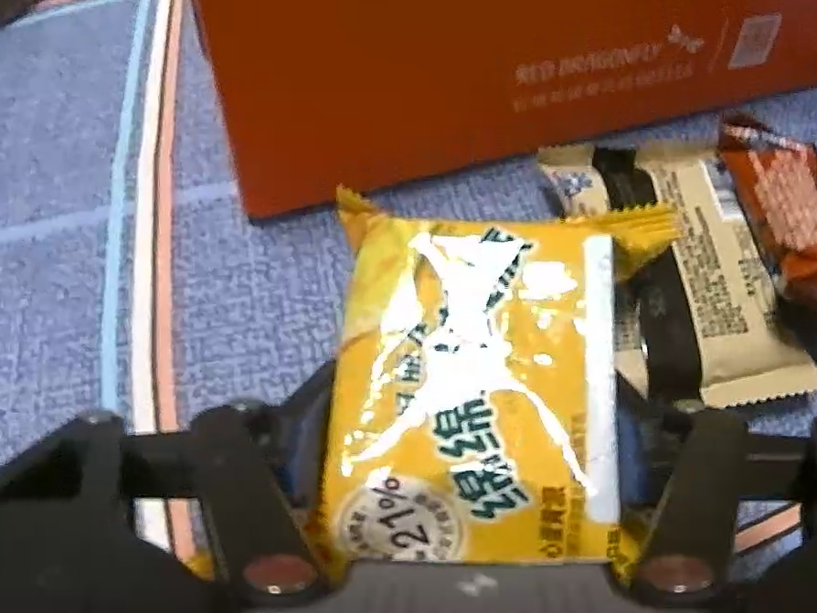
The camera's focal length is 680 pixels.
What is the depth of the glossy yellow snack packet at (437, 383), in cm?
12.4
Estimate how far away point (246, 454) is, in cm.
8.4
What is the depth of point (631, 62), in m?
0.22
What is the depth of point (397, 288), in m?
0.13
